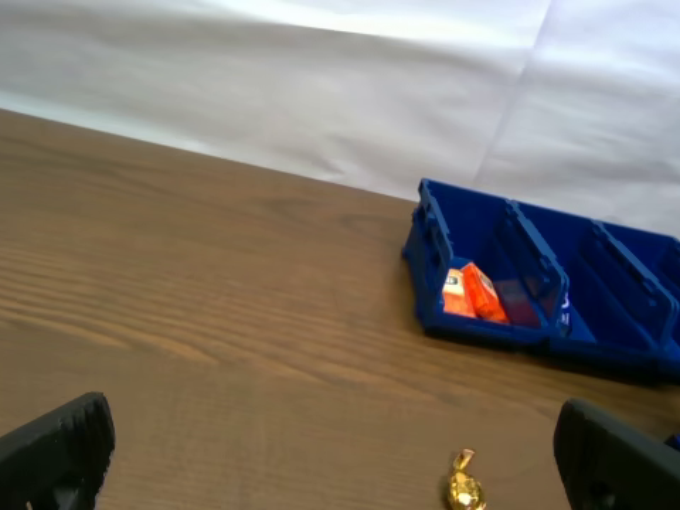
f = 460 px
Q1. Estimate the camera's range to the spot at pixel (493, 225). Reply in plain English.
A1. The distance from the camera to the spot at pixel (493, 225) is 48.8 centimetres.

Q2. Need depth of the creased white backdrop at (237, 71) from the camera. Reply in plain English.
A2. In this image, the depth of the creased white backdrop at (237, 71) is roughly 54.5 centimetres.

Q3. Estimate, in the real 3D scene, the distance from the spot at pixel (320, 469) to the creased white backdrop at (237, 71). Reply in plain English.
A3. The direct distance between the spot at pixel (320, 469) and the creased white backdrop at (237, 71) works out to 45.7 centimetres.

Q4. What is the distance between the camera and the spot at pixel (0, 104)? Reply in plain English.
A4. The distance between the lens and the spot at pixel (0, 104) is 56.9 centimetres.

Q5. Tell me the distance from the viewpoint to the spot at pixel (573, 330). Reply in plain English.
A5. The distance between the lens and the spot at pixel (573, 330) is 45.7 centimetres.

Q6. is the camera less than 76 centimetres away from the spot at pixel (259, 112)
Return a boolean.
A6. true

